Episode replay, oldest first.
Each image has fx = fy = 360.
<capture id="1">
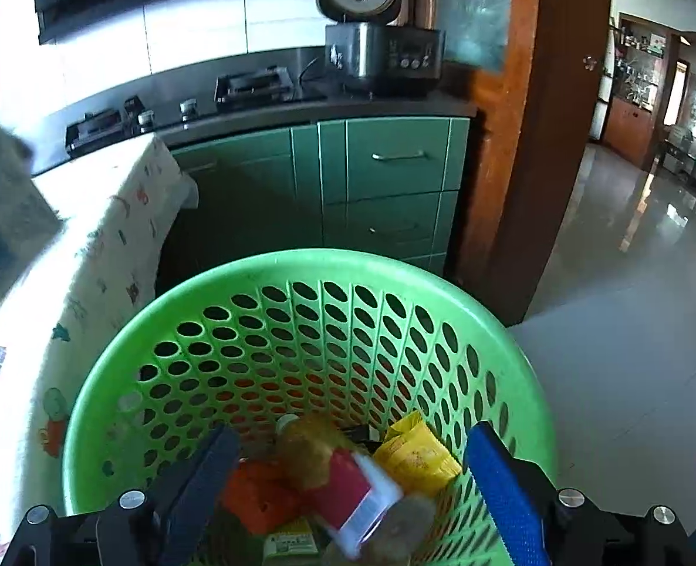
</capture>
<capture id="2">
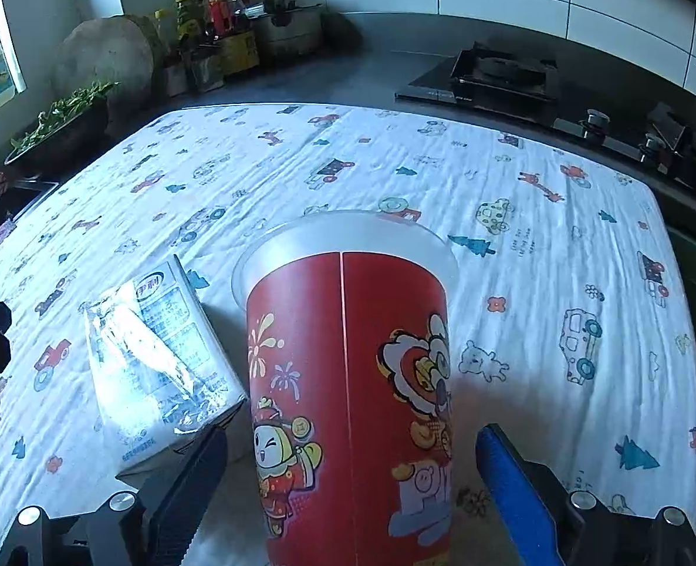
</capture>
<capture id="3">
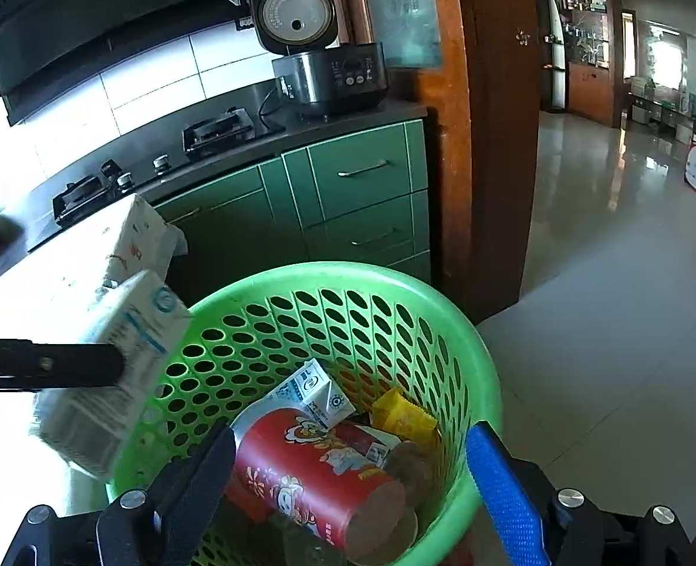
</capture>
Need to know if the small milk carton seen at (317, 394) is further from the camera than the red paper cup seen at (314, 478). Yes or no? yes
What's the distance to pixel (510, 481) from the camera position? 0.076 metres
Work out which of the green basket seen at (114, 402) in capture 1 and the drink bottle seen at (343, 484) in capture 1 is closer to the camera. the green basket
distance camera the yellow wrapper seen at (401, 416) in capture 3 0.303 metres
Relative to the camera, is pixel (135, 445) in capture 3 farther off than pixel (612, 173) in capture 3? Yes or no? no
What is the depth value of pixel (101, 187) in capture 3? 0.829 metres
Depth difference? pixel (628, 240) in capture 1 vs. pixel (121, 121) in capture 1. 1.116 metres
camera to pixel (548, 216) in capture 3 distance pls 1.793 metres
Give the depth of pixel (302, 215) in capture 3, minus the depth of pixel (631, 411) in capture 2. 0.763 metres
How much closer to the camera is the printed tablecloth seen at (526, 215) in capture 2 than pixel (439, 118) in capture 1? 0.539 metres
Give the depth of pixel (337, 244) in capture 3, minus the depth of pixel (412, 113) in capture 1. 0.214 metres
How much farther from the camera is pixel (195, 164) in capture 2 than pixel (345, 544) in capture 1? 0.178 metres
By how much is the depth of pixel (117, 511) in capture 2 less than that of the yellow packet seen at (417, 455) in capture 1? 0.198 metres
